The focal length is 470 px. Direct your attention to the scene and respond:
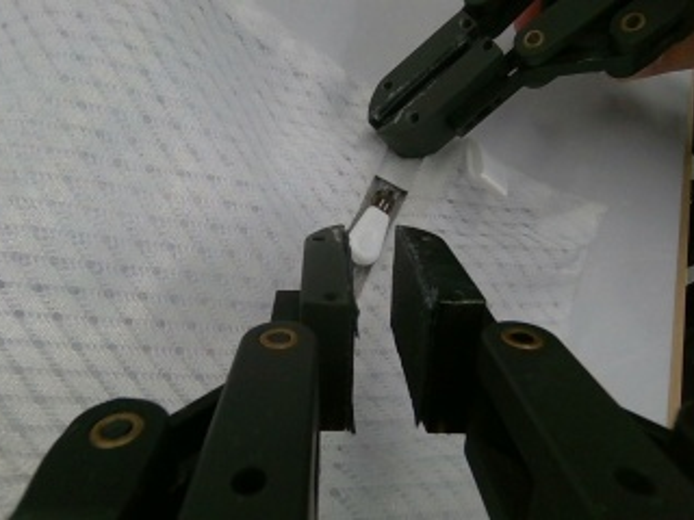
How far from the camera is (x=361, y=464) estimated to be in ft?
0.39

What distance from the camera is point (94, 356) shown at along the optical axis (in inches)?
4.09

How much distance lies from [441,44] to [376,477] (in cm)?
12.3

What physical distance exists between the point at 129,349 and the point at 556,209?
5.63 inches

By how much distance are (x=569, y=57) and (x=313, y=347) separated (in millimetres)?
113

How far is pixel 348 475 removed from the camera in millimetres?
117

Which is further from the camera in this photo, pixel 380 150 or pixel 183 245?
pixel 380 150

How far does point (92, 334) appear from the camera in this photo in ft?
0.34

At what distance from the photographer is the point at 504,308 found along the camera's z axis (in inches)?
6.02

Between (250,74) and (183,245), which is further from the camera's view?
(250,74)

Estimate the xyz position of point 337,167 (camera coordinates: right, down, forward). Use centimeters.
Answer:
(-0.3, -2.9, 14.8)

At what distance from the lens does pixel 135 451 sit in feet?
0.17

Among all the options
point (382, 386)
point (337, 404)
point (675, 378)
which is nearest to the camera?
point (337, 404)

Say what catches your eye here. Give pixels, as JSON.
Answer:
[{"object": "white mesh cloth", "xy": [79, 196]}]

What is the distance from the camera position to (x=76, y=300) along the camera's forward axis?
0.348 feet

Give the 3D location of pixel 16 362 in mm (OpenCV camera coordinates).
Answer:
(-71, 22, 97)

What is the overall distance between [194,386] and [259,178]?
6.1cm

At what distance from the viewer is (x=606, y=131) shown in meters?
0.21
